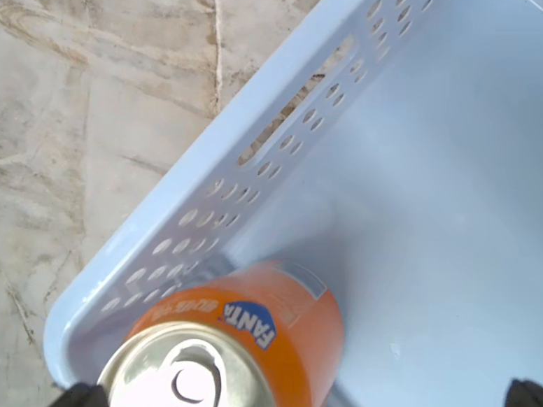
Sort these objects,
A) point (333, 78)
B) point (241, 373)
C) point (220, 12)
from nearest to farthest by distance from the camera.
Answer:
point (241, 373) → point (333, 78) → point (220, 12)

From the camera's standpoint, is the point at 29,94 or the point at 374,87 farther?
the point at 29,94

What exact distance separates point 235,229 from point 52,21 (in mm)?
171

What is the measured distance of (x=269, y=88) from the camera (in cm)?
16.7

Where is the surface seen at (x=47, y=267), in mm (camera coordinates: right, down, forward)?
(-126, 31, 286)

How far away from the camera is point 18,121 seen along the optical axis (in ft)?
0.964

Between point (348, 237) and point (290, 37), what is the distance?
106mm

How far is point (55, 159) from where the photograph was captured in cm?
28.6

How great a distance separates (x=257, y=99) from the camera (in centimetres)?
16.7

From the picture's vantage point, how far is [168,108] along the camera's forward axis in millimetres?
268

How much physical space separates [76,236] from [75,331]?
0.106 metres

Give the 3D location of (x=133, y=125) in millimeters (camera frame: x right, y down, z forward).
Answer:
(-78, -43, 274)

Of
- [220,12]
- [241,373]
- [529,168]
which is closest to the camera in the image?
[241,373]

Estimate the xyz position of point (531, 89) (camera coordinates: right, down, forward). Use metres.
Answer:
(0.126, -0.052, 0.214)

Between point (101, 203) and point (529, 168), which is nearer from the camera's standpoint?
point (529, 168)

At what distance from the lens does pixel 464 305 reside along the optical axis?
0.223 m

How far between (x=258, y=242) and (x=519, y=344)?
5.14 inches

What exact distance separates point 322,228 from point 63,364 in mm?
122

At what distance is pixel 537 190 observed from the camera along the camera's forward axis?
8.42 inches

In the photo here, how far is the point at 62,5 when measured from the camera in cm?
28.8

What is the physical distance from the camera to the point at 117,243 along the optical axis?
0.179 meters

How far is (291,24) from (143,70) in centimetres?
9.0

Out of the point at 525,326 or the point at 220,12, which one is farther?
the point at 220,12
